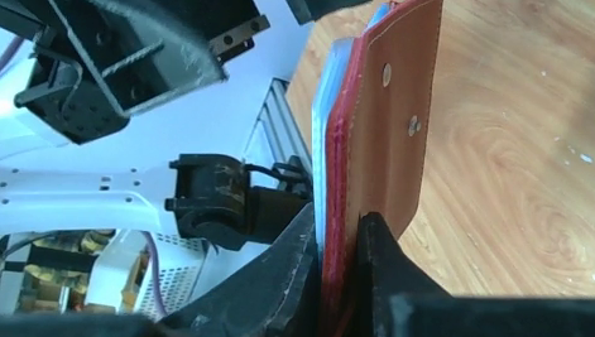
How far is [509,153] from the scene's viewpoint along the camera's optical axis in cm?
34.6

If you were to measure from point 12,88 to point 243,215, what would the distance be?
0.238 metres

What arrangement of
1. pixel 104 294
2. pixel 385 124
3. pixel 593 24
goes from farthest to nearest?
pixel 104 294 > pixel 593 24 > pixel 385 124

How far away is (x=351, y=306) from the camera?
4.70 inches

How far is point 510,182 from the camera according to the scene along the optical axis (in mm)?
339

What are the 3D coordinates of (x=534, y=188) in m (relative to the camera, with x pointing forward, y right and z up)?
(0.319, 0.146, -0.013)

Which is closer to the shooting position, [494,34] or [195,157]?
[494,34]

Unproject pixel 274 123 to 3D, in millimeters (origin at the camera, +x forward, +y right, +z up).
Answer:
(822, -32, 69)

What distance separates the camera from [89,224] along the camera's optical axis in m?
0.559

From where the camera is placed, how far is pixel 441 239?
396 mm

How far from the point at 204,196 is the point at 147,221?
62mm

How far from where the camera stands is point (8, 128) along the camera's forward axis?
432 mm

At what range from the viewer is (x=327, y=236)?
11.3 cm

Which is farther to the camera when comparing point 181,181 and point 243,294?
point 181,181

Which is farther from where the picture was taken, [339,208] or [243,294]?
[339,208]

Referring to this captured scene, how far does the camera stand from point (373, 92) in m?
0.137

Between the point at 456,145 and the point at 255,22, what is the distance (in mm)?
178

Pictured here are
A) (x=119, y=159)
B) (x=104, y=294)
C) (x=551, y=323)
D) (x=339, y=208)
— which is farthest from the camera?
(x=104, y=294)

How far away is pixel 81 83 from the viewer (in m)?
0.383

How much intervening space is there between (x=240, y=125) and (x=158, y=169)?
1.136 ft

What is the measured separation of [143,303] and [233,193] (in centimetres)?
53.7

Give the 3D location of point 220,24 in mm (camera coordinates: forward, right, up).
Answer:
(318, -44, 83)

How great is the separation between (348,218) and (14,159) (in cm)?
52.1
